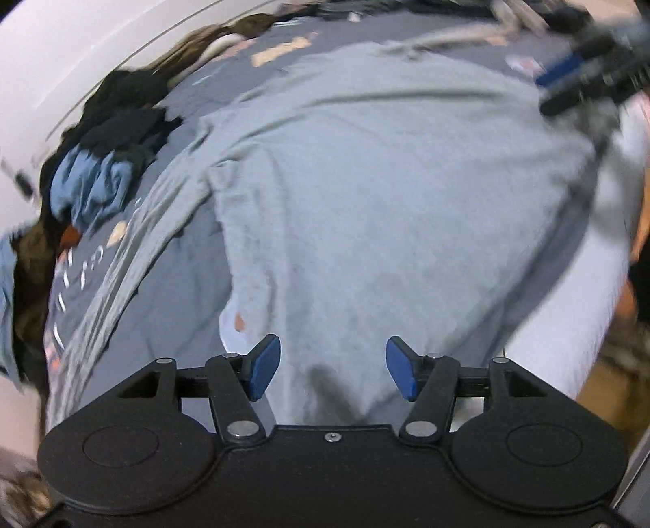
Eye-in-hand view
The distance between the camera and the spot at (95, 150) comes out to 0.473m.
The distance between the camera and the spot at (343, 364) comes out to 0.184m.
The camera sees the spot at (216, 232) at a depth of 0.301m.
In camera coordinates, the spot at (277, 413) has a depth of 0.178m.
In terms of distance to the camera, between the spot at (461, 286) and the spot at (94, 383) the larger belongs to the spot at (94, 383).
From the spot at (95, 150) to the spot at (277, 413) it is 0.662m.
From the lens, the spot at (378, 233) is about 0.229m away.
